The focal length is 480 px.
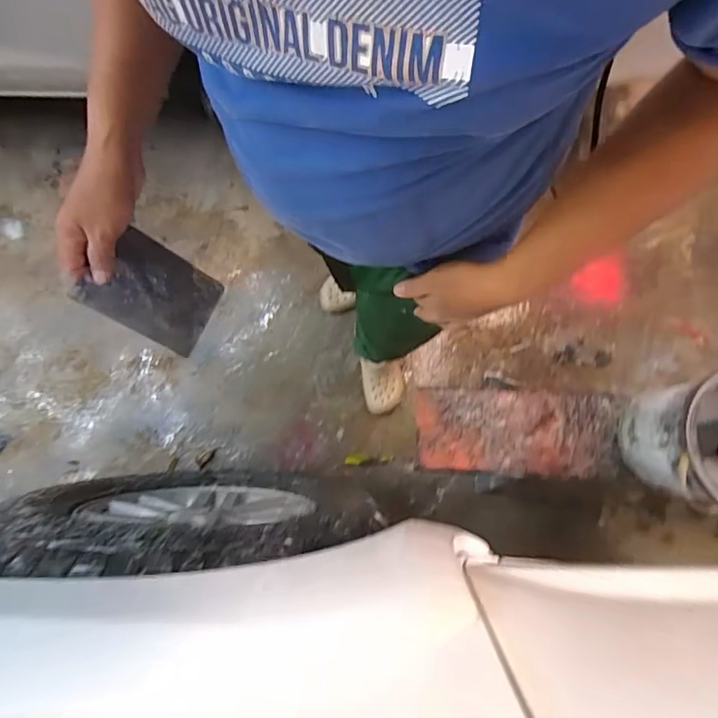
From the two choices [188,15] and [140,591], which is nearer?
[188,15]

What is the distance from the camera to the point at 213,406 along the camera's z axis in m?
1.440

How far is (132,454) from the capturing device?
1.411 m

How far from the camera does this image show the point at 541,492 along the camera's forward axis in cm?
141.1

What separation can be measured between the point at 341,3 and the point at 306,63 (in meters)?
0.042

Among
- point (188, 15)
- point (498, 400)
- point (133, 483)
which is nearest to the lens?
point (188, 15)

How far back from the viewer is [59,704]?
0.403m

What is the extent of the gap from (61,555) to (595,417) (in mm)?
965

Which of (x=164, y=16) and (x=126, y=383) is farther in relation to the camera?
(x=126, y=383)

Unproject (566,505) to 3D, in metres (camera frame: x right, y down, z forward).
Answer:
(0.582, 0.402, 1.389)

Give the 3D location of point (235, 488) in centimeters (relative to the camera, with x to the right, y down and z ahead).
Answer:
(-31.1, 31.9, 123.6)

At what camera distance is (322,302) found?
4.692 ft

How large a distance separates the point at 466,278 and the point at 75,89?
1494 mm

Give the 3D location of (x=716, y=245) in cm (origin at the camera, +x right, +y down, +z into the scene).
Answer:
(112.9, -36.7, 150.0)

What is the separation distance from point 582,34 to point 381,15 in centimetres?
8.9

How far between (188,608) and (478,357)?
3.655 feet

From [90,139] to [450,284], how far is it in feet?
1.213

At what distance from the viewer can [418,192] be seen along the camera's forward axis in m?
0.353

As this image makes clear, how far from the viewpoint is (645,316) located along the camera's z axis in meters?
1.495

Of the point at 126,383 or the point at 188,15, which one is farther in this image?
the point at 126,383

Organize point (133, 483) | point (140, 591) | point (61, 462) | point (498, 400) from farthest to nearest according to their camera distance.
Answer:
point (61, 462), point (133, 483), point (498, 400), point (140, 591)

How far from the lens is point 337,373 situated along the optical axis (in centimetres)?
143.3

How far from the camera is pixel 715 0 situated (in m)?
0.180
